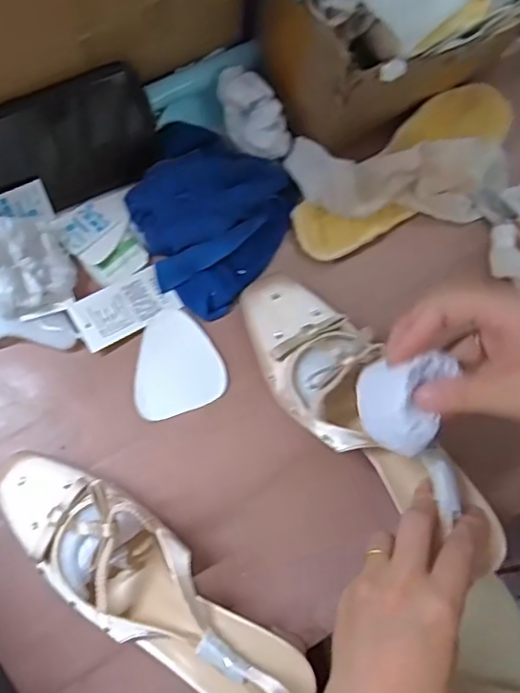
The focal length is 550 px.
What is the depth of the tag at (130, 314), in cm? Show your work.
Edges: (79, 338), (172, 292)
Actual span across the view ≈ 8.0 cm
Apparent span = sqrt((172 - 79)^2 + (338 - 292)^2) = 104 px
Distance = focal length * actual span / apparent span = 550 * 8.0 / 104 = 42.3 cm
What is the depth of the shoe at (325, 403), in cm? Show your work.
Edges: (241, 308), (505, 537)
Actual span across the view ≈ 23.2 cm
Apparent span = sqrt((505 - 241)^2 + (537 - 308)^2) = 349 px
Distance = focal length * actual span / apparent span = 550 * 23.2 / 349 = 36.6 cm
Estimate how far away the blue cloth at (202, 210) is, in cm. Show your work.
Edges: (278, 164), (199, 318)
Actual span across the view ≈ 13.5 cm
Apparent span = sqrt((278 - 199)^2 + (318 - 164)^2) = 173 px
Distance = focal length * actual span / apparent span = 550 * 13.5 / 173 = 42.9 cm
